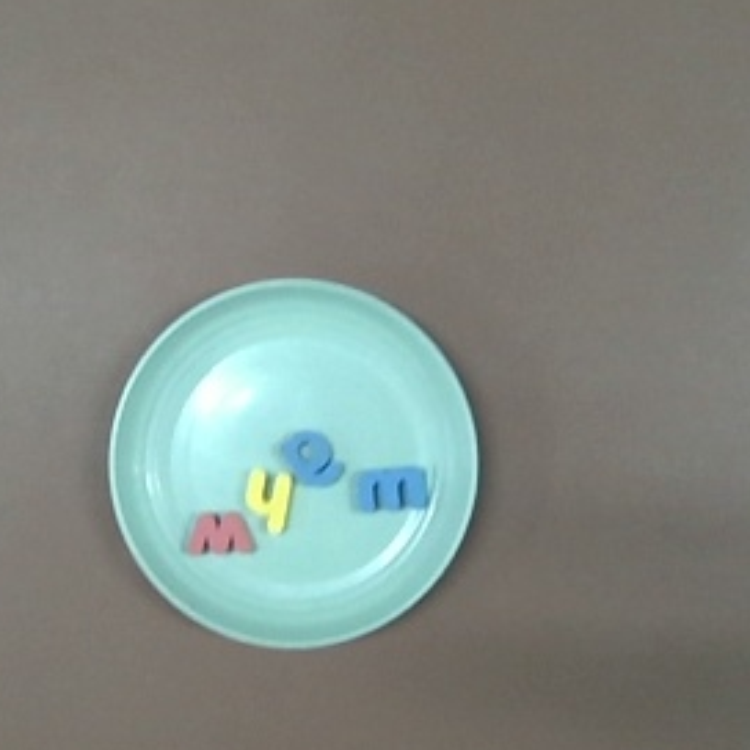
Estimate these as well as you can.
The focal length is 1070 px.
**Before I do anything, I need to know how wide the plate at pixel (296, 431) is. [inches] Round it.**
8

**Work out how far the plate at pixel (296, 431) is from the camera's viewpoint. [inches] Round it.**
24

